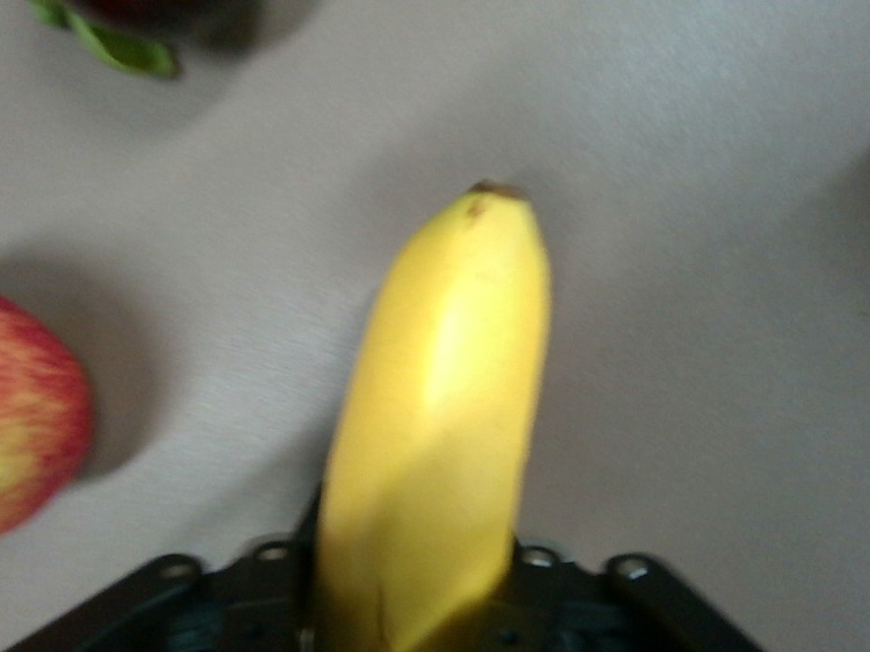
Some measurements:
Where do I need to move, side to side and up and down, to be pointing at the apple at (46, 421)? Roughly is fine.
Answer: Left by 3 inches and up by 2 inches.
tool tip to the banana, distance please
Roughly is fine.
Answer: 3 inches.
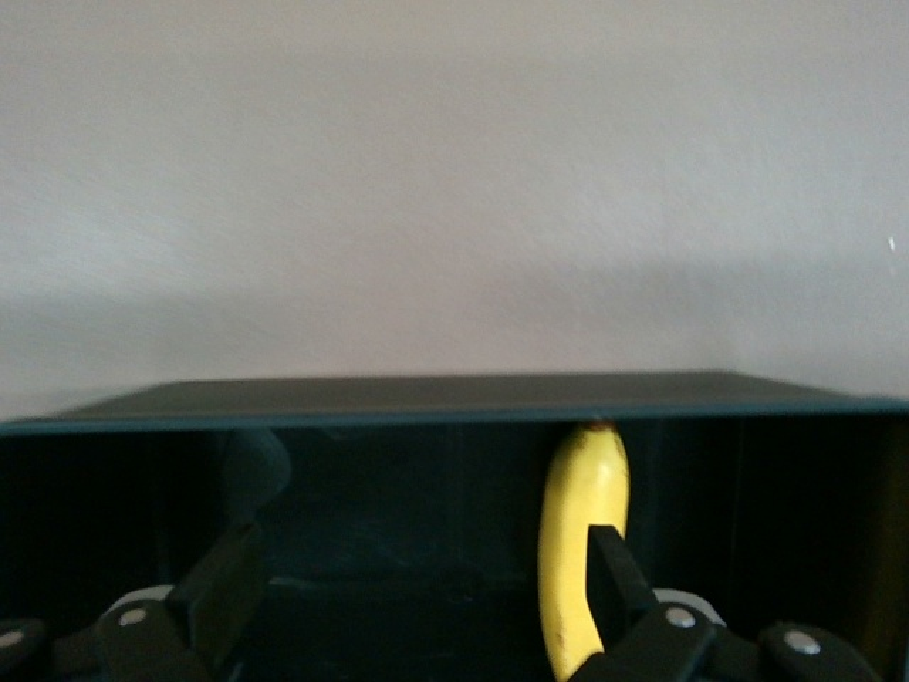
tool tip to the banana, distance please
Roughly is fine.
Answer: 4 inches.
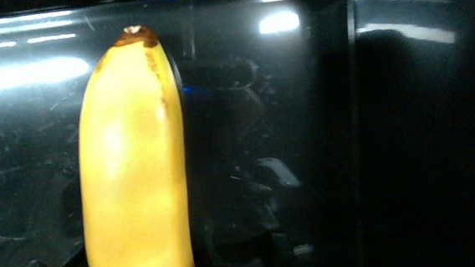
tool tip to the banana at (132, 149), distance please
Roughly is fine.
Answer: 3 inches.
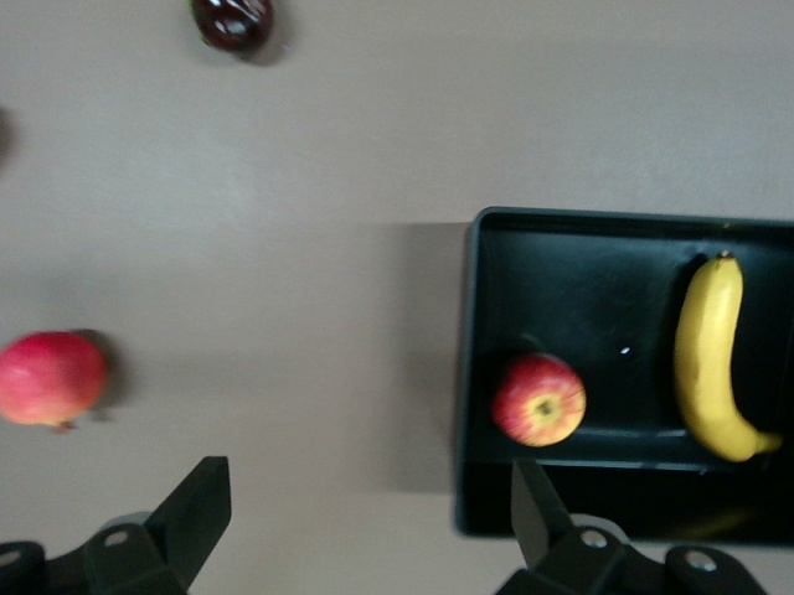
tool tip to the tray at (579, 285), distance please
Roughly is fine.
Answer: 13 inches.
